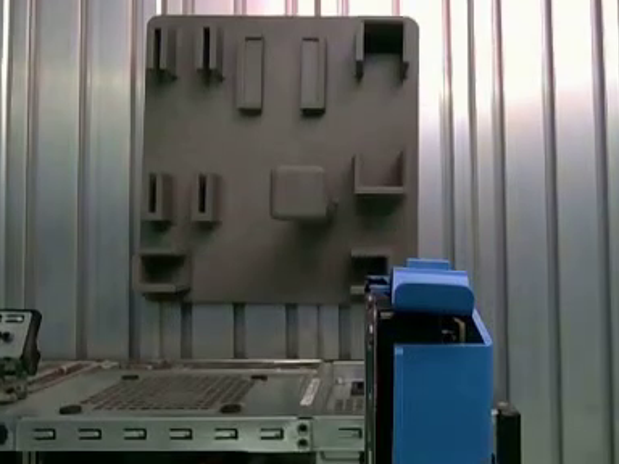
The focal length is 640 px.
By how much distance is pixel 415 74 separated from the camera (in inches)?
18.85

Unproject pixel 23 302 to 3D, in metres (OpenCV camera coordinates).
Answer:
(-0.214, 0.053, 0.504)

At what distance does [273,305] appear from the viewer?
0.486 m

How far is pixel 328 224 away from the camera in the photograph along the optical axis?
0.479m

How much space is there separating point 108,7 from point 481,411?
479mm

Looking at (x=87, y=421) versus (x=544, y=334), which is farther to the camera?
(x=544, y=334)

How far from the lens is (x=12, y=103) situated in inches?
20.11

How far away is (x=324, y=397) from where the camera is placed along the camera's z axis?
0.355m

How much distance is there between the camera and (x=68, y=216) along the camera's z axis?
504mm

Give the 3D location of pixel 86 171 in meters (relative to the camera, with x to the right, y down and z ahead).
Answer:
(-0.168, -0.046, 0.503)

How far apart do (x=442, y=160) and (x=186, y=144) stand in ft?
0.636

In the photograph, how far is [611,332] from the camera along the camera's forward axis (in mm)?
462

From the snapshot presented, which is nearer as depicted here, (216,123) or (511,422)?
(511,422)

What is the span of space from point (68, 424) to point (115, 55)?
0.296 meters

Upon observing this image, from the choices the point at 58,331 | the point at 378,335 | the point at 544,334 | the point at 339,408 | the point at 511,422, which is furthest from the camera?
the point at 58,331

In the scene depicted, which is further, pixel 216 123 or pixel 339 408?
pixel 216 123

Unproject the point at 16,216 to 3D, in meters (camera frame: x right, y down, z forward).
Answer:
(-0.220, -0.012, 0.507)

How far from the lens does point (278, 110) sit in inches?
19.06

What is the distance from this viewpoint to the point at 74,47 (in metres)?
0.508

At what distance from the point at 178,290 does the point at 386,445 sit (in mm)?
352

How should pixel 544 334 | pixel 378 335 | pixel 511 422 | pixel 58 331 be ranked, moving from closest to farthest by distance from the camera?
pixel 378 335 < pixel 511 422 < pixel 544 334 < pixel 58 331

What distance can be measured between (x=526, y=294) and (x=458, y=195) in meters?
0.091

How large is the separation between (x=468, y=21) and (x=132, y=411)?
364 mm
